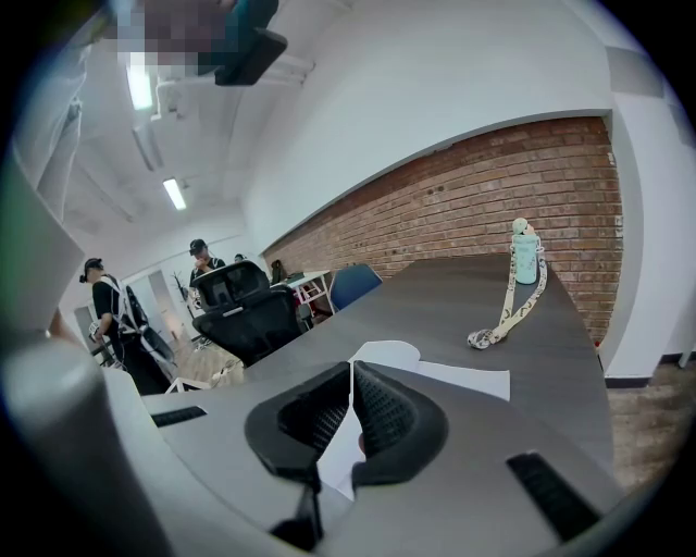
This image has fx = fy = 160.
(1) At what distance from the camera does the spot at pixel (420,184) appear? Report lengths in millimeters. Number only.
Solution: 1152
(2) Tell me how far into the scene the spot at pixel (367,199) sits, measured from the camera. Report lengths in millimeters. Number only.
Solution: 1583
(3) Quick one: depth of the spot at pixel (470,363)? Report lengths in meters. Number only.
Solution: 0.312
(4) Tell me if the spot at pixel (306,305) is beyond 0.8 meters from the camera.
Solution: Yep.
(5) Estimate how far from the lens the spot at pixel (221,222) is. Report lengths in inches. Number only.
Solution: 172.0
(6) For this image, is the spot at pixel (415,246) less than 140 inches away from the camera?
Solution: Yep.
